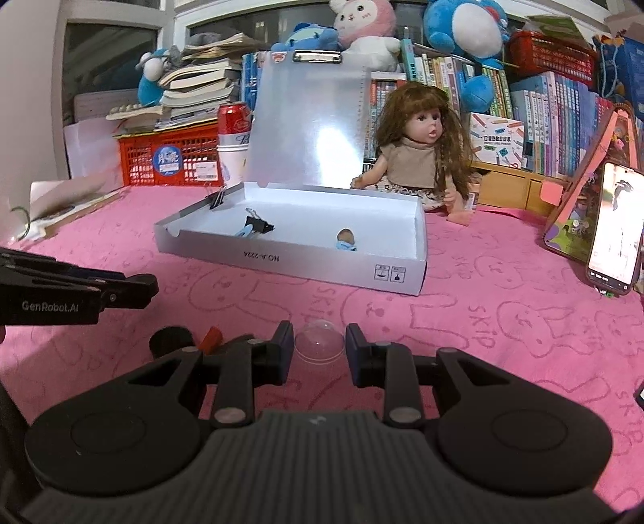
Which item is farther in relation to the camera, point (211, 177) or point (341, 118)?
point (211, 177)

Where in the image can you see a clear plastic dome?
(319, 337)

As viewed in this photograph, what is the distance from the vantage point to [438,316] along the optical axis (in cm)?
23.8

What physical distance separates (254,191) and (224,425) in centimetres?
49.5

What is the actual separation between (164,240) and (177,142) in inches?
17.31

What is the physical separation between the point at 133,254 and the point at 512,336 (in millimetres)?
421

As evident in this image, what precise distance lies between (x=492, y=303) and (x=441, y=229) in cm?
19.1

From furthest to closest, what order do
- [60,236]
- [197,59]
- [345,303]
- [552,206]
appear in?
[197,59] > [552,206] > [60,236] > [345,303]

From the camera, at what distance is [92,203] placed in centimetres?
51.4

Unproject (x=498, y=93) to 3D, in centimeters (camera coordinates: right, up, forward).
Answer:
(38.8, 35.0, 48.9)

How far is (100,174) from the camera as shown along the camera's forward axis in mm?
551

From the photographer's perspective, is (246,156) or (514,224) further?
(246,156)

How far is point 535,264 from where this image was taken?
32.5 cm

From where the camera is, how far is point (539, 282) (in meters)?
0.283

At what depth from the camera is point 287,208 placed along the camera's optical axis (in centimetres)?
47.2

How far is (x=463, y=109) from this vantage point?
50.6 centimetres

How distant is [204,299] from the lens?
0.831ft

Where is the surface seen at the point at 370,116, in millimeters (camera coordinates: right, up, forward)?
(99, 269, 529)
